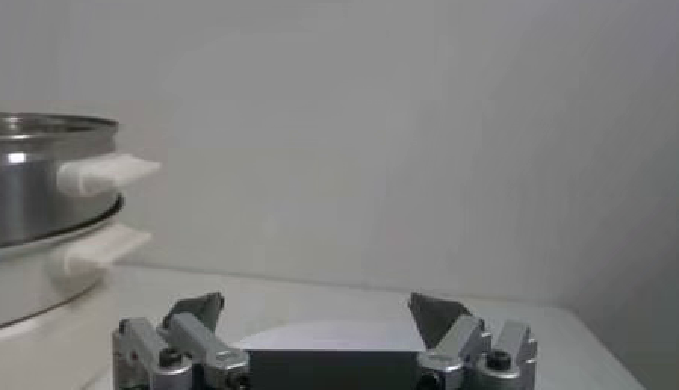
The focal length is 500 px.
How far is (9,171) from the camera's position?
300 millimetres

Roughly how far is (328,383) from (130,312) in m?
0.469

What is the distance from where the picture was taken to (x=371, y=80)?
0.610 metres

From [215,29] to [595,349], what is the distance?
58.1 cm

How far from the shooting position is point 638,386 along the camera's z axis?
48.8 cm

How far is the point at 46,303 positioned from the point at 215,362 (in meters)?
0.263

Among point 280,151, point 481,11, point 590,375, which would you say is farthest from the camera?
point 280,151

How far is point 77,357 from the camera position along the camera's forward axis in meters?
0.375

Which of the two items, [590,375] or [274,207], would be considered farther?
[274,207]

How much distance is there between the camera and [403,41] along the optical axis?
1.962ft

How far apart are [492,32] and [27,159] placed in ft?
1.645

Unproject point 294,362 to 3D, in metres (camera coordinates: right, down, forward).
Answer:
(-0.015, 0.055, 0.164)

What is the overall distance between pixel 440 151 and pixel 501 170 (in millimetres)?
76

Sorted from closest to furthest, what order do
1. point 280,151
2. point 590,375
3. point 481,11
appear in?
point 590,375
point 481,11
point 280,151

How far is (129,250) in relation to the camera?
38.0 centimetres

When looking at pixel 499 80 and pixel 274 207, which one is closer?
pixel 499 80

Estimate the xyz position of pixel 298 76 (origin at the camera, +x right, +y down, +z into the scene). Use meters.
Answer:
(-0.053, -0.150, 0.620)

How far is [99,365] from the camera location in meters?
0.409

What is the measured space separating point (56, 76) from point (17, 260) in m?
0.437

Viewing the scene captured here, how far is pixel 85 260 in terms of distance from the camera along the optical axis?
13.36 inches

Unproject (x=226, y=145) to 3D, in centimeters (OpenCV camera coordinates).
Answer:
(-15.1, -6.5, 64.4)

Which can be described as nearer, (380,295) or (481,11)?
(481,11)

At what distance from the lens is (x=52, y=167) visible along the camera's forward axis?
1.068 ft
